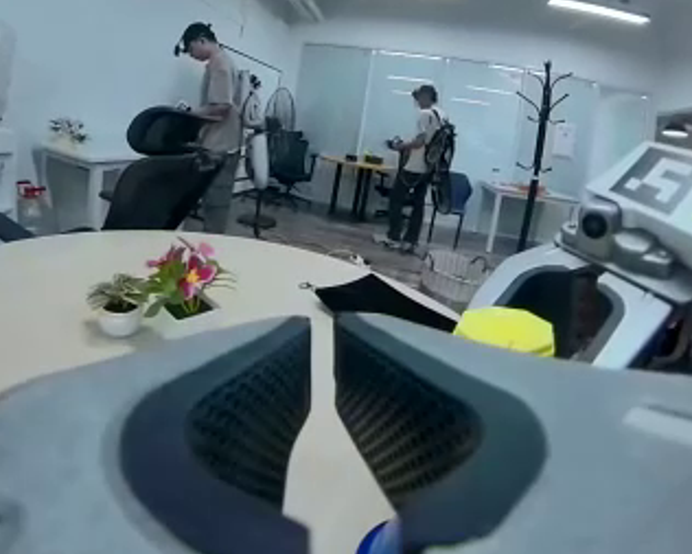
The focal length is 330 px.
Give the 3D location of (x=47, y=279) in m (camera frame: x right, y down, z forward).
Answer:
(-0.498, 0.045, 0.457)

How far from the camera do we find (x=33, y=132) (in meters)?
1.332

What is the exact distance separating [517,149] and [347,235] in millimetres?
2598

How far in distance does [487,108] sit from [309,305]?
171.59 inches

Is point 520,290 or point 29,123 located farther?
point 29,123

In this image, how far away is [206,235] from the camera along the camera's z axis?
821mm

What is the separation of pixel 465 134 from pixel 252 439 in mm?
4622

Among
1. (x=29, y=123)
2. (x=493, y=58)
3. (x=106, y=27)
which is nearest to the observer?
(x=29, y=123)

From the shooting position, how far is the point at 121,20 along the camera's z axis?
59.45 inches

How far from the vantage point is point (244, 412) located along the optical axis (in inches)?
3.51

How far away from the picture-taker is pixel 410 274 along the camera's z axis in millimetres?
2871

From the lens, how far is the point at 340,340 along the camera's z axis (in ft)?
0.375

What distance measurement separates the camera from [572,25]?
3.168m

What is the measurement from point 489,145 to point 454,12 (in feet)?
6.392

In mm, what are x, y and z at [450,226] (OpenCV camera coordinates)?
(1372, -611, 4288)

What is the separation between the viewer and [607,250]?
18.8cm

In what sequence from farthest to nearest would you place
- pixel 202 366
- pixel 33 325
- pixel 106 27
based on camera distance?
pixel 106 27
pixel 33 325
pixel 202 366

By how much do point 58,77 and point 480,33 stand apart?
475.6 centimetres

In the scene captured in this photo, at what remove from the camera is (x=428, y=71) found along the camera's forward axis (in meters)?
3.791

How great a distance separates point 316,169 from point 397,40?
219.6 cm

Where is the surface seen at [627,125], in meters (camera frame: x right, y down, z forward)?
(4.035, -1.743, 3.572)

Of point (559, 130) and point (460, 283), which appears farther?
point (559, 130)

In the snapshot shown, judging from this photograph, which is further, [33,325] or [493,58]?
[493,58]
